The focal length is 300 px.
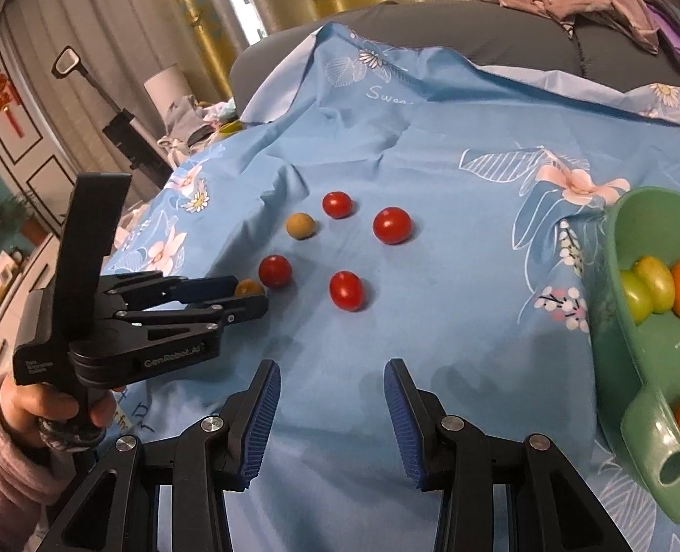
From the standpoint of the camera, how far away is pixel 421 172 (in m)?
0.28

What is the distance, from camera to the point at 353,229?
0.28 metres

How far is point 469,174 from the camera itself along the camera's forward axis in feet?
0.85

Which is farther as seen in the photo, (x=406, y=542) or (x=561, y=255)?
(x=561, y=255)

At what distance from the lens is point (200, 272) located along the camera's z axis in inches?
11.70

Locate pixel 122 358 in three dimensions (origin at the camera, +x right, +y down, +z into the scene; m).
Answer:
(-0.099, 0.036, 0.108)

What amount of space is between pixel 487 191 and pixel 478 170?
24mm

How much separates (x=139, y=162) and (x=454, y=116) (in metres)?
1.32

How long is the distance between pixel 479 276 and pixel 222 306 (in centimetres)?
18.0

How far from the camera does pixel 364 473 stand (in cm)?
12.5

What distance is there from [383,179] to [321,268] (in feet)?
0.39

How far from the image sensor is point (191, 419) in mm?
154

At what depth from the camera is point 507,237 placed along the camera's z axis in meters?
0.22

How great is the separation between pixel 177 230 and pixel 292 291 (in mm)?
228

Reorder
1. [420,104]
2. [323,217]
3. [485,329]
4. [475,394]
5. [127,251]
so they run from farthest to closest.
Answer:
[420,104] > [127,251] > [323,217] > [485,329] > [475,394]

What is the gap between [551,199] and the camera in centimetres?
19.1

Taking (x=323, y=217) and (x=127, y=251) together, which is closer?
(x=323, y=217)

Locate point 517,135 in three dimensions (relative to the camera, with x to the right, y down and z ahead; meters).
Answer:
(0.229, -0.184, 0.312)

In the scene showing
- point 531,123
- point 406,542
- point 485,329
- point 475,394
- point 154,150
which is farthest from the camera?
point 154,150

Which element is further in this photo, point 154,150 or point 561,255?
point 154,150

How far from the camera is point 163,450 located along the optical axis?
6.2 centimetres

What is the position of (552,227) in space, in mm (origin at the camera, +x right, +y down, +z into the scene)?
(156, -37, 181)

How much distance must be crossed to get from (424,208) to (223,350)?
0.21 metres
